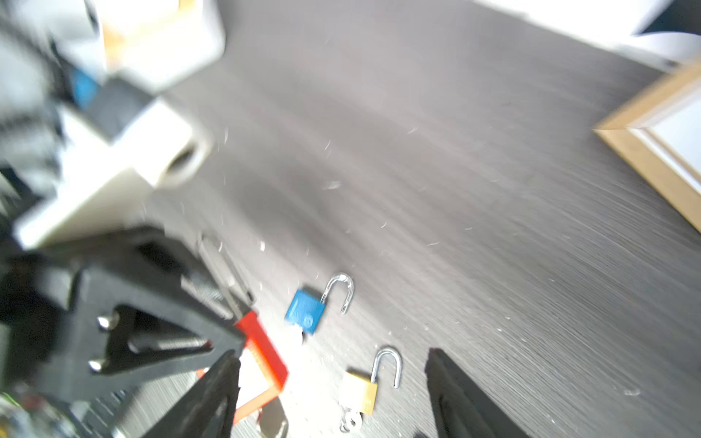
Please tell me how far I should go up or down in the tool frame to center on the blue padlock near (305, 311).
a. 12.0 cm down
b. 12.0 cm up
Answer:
a
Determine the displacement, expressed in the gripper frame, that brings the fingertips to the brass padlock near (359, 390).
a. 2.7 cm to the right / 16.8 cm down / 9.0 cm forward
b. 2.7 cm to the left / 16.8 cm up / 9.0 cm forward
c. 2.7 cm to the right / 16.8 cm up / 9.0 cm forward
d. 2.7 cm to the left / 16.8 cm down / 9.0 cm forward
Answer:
a
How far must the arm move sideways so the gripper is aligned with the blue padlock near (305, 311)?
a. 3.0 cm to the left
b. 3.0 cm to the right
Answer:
a
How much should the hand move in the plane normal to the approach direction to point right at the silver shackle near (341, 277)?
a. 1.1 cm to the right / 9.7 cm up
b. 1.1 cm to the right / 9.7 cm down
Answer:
b
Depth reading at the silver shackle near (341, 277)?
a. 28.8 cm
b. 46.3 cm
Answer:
a
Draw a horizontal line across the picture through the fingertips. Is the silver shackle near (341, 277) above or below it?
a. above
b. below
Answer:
a
